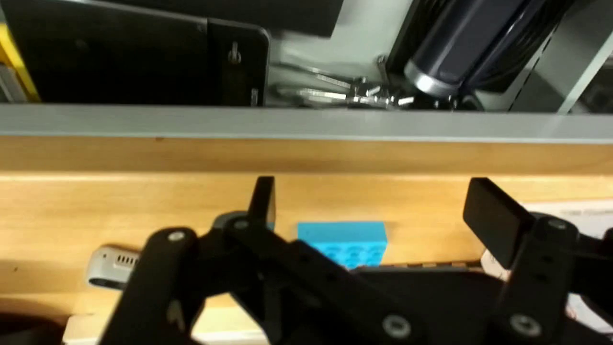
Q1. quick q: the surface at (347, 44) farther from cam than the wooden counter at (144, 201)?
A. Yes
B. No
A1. A

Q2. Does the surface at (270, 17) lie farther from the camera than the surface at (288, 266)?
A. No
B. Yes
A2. B

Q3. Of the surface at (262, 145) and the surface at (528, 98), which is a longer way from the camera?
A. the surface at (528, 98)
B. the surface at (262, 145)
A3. A

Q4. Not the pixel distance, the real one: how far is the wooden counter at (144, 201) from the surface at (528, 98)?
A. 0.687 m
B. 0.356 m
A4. B

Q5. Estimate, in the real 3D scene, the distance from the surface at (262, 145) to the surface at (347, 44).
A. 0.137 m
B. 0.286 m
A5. A

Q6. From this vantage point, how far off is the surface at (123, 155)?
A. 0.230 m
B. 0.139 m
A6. A

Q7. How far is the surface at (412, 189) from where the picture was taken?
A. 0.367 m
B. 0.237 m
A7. B

